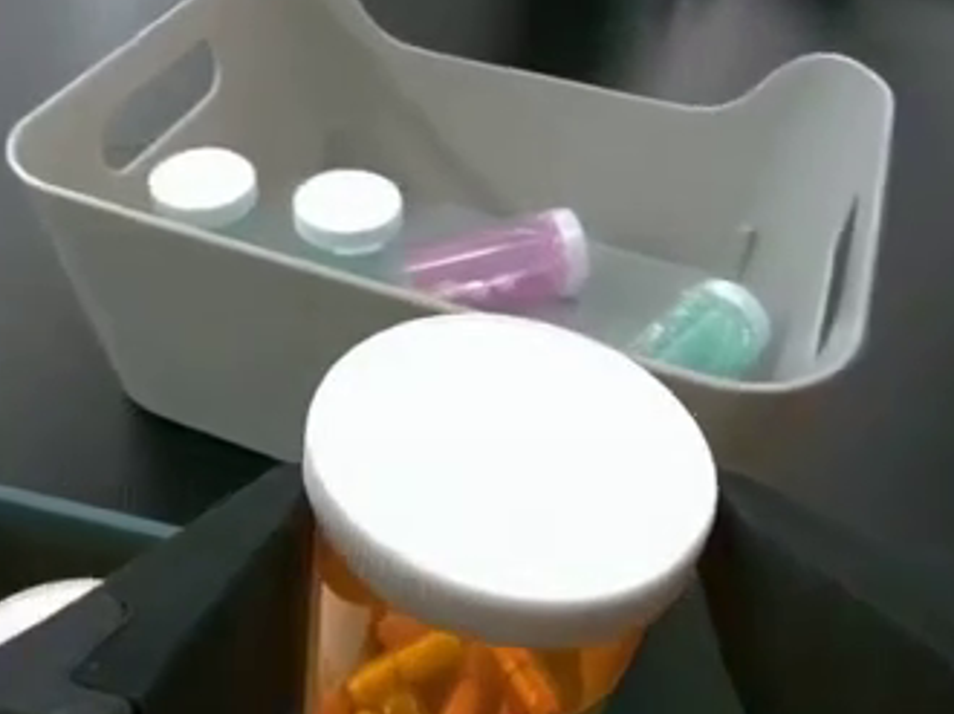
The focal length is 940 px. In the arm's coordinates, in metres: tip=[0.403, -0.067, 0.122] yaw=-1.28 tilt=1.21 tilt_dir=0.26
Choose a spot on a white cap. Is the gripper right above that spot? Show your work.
White cap: pixel (501, 487)
Spot straight below the gripper: (510, 507)
Error right in the image ≈ -0.004 m
Error up in the image ≈ -0.010 m (as if seen from straight overhead; perspective puts the point's pixel above the landing spot)
Image right, in the arm's axes = (cos(yaw), sin(yaw)) = (cos(-1.28), sin(-1.28)) = (0.287, -0.958)
Image up, in the arm's axes = (-sin(yaw), cos(yaw)) = (0.958, 0.287)
Move = error right * image right + error up * image up = -0.004 * (0.287, -0.958) + (-0.010) * (0.958, 0.287) = (-0.011, 0.001) m
New position = tip + move = (0.403, -0.067) + (-0.011, 0.001) = (0.392, -0.066) m
Length of the move = sqrt((-0.011)^2 + 0.001^2) = 0.011 m
Lined up (within 0.02 m)? 0.011 < 0.02, so yes
